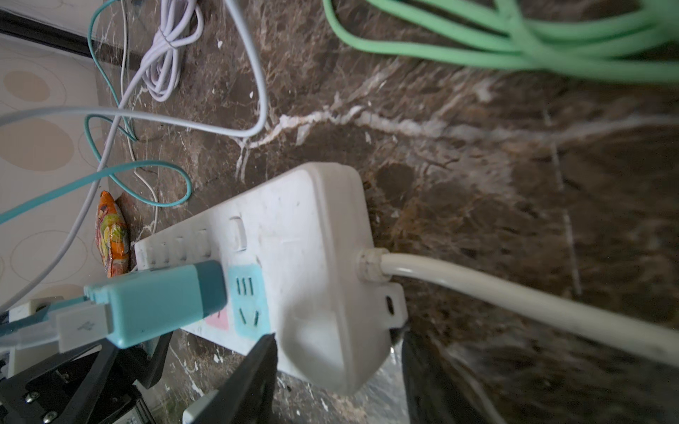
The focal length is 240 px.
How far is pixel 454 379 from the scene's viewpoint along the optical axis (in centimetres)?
8.7

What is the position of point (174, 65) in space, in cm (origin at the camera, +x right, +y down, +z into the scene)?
(-14.3, -11.7, 20.6)

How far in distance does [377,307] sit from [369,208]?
0.123 feet

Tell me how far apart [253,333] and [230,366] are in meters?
0.127

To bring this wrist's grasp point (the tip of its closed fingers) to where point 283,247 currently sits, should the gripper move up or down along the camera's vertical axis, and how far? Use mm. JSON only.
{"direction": "up", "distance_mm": 36}

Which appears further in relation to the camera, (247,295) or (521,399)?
(247,295)

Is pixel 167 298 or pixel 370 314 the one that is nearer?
pixel 370 314

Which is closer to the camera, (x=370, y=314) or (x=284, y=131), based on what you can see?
(x=370, y=314)

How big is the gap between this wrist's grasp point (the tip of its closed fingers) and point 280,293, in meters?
0.029

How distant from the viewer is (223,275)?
131 millimetres

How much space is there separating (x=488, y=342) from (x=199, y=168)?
23.1 cm

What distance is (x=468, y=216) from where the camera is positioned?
0.079 m

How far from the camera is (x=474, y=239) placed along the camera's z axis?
7.9 centimetres

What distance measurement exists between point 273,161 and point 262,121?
22 millimetres

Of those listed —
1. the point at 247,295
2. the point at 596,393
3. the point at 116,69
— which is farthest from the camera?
the point at 116,69

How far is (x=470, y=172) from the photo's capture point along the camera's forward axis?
78 millimetres

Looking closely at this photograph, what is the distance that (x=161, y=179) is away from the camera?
0.284 meters

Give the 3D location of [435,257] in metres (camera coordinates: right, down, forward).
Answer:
(0.035, 0.016, 0.087)

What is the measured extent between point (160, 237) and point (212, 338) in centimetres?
10.1

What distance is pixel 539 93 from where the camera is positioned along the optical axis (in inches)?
2.59

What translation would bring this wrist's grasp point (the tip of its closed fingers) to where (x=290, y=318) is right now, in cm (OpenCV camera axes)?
(-1.8, -1.0, 0.1)

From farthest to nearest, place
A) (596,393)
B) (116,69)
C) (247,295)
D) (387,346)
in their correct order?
(116,69) → (247,295) → (387,346) → (596,393)

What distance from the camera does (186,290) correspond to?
0.116 meters

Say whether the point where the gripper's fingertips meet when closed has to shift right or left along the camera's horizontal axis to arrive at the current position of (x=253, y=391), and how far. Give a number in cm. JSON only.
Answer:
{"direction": "left", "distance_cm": 2.5}

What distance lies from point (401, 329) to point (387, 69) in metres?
0.098

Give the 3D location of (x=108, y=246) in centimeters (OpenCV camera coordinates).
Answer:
(-40.6, 6.0, 41.6)

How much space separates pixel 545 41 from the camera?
0.062 meters
